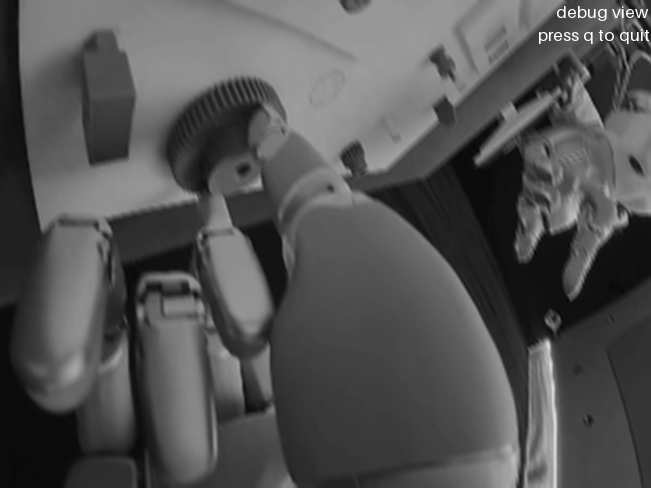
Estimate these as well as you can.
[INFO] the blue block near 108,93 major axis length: 3.0 cm
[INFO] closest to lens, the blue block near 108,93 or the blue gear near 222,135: the blue block
